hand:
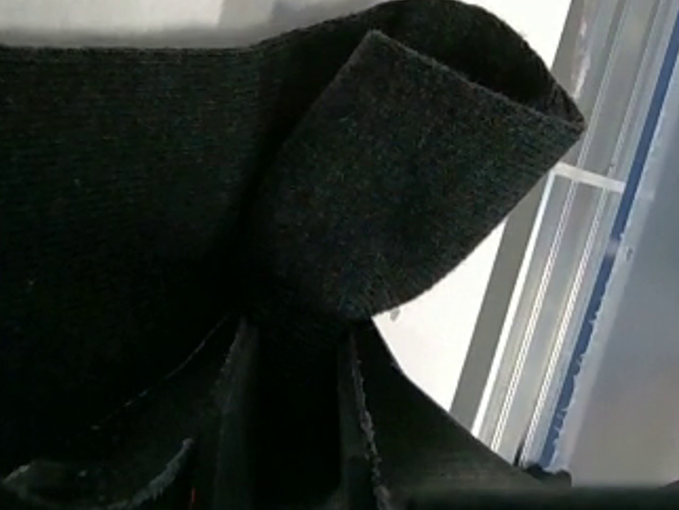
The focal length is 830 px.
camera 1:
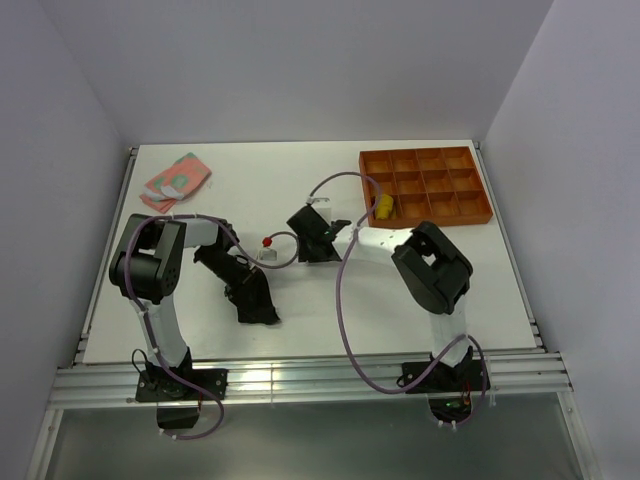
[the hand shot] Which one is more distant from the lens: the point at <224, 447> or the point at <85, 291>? the point at <85, 291>
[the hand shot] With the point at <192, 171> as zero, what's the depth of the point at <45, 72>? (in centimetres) -2.3 cm
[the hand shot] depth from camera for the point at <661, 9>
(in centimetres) 27.3 cm
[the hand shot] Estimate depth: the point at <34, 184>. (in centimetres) 10.2 cm
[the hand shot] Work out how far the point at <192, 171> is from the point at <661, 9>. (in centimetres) 21.1 cm
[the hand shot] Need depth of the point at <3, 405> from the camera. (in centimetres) 11.0 cm
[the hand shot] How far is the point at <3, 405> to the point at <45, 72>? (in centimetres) 4.4 cm
